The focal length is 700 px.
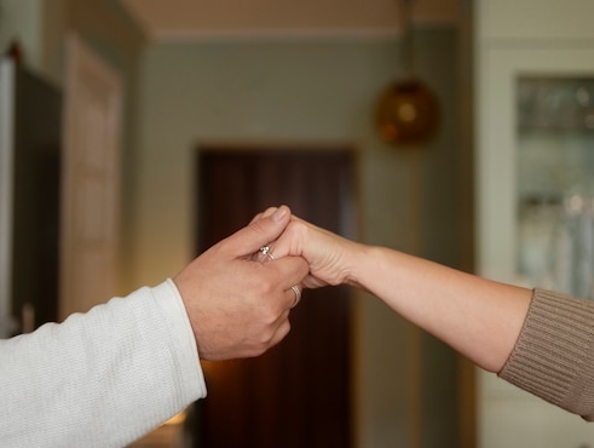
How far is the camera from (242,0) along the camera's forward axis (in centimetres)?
353

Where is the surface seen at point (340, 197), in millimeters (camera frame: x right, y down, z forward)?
(264, -158, 4276)

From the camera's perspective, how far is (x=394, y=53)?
13.5ft

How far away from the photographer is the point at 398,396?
13.1ft

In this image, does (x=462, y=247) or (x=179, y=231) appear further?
(x=179, y=231)

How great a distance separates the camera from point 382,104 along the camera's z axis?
366cm

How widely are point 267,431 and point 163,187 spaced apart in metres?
1.60

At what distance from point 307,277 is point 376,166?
9.68ft

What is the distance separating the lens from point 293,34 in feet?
13.4

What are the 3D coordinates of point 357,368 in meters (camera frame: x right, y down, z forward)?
(0.35, 0.83, 4.08)

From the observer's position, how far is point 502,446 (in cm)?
224

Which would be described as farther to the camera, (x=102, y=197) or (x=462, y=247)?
(x=102, y=197)

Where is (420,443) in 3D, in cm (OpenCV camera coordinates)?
(68, 121, 394)

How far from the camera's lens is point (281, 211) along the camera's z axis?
1145mm

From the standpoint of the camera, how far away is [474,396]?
2349 mm

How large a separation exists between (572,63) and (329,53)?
2042 millimetres

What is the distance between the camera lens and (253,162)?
4344 mm

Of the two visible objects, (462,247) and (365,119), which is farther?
(365,119)

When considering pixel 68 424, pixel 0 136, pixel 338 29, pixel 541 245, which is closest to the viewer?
pixel 68 424

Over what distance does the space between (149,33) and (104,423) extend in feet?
11.9

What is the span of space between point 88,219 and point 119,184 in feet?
1.78

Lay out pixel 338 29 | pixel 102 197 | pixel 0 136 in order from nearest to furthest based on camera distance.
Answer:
pixel 0 136 → pixel 102 197 → pixel 338 29

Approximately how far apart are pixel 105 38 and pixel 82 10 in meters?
0.37
